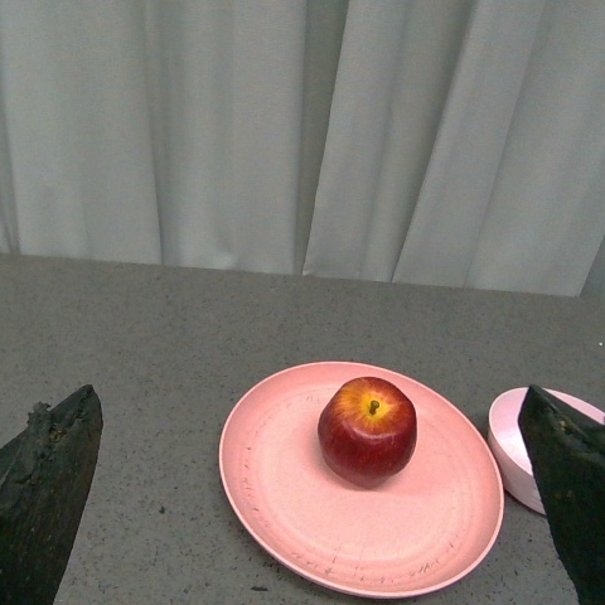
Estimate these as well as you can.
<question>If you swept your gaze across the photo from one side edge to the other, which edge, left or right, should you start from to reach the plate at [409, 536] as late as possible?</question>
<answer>Left</answer>
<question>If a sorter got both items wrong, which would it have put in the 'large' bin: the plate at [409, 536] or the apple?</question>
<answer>The apple</answer>
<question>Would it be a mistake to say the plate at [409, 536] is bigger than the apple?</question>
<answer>No</answer>
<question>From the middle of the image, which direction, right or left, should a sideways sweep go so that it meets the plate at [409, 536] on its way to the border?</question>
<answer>Right</answer>
